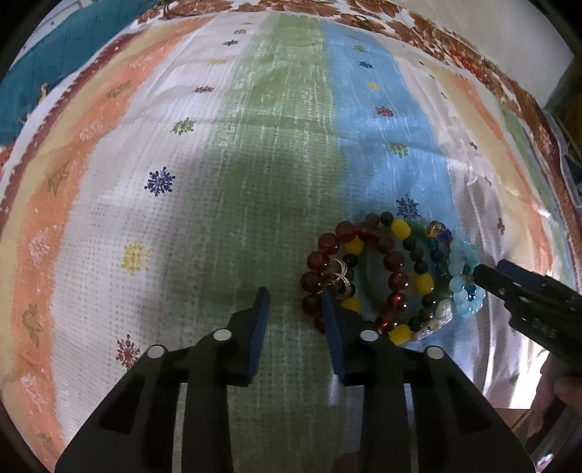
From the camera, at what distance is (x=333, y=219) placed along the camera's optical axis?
147 mm

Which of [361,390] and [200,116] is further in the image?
[200,116]

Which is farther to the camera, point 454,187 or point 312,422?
point 454,187

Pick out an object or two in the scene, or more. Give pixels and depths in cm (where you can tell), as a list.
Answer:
- dark red bracelet (327, 269)
- striped cloth (233, 175): 14.6 cm

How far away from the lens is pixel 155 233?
12.0 centimetres

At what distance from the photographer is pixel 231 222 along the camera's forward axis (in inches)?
5.26

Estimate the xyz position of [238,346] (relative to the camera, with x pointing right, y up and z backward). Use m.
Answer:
(-0.019, -0.035, -0.067)

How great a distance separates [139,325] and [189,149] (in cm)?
12.7

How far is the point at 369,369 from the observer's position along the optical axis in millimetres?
61

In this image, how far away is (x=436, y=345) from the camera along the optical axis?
126 millimetres

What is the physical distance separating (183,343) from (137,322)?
0.104ft

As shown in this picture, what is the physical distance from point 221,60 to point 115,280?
256 millimetres

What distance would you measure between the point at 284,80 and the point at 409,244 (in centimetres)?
19.8

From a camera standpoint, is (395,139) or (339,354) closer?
(339,354)

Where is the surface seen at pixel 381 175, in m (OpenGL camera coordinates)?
(0.070, 0.052, -0.165)

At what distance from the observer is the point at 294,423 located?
0.095 meters

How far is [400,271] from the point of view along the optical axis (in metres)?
0.130

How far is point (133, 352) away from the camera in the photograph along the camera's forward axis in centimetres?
9.2
